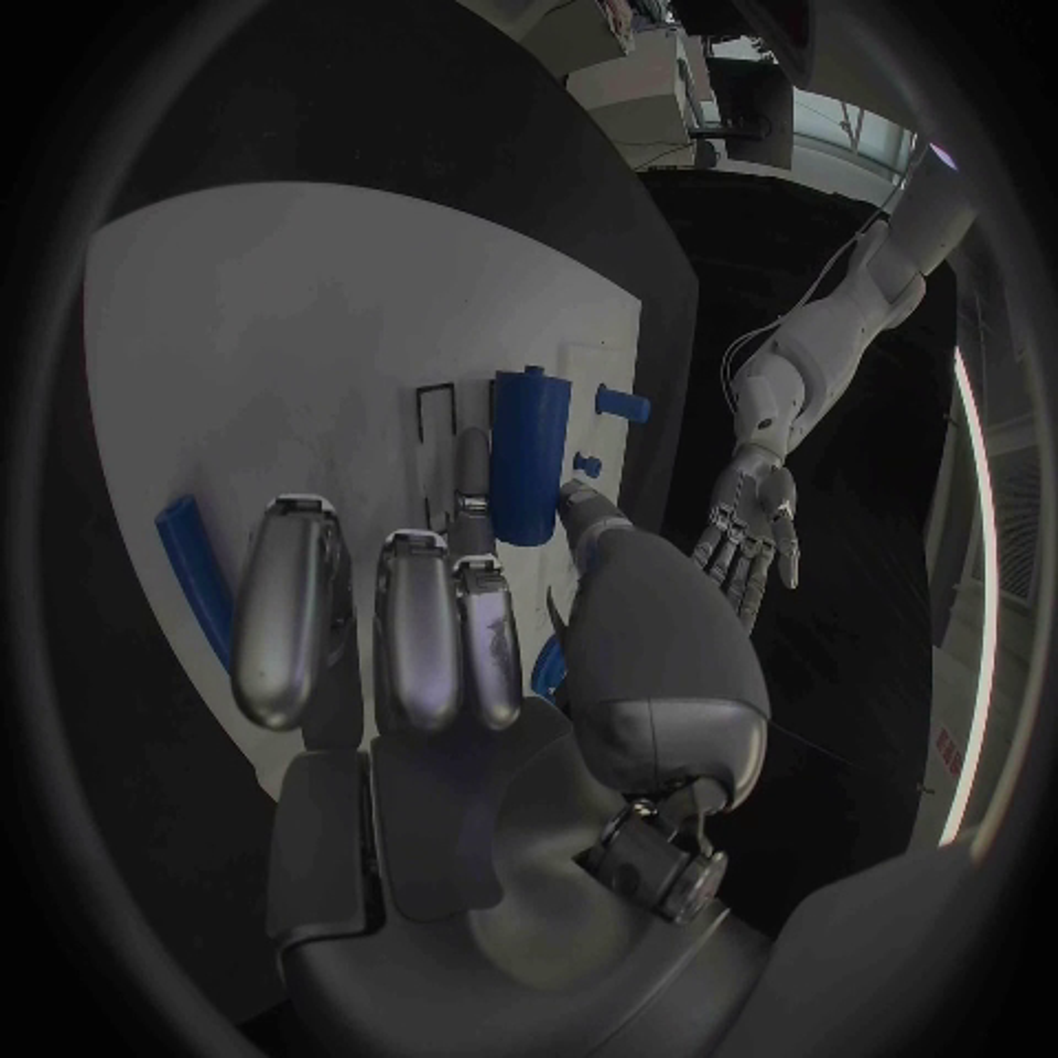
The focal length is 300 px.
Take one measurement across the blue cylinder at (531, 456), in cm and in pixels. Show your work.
Actual size ≈ 2.9 cm
Edges: (493, 454), (561, 459)
Apparent size = sqrt((561 - 493)^2 + (459 - 454)^2) = 68 px
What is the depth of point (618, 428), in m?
0.299
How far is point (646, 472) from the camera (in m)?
0.446
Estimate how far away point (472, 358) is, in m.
0.137
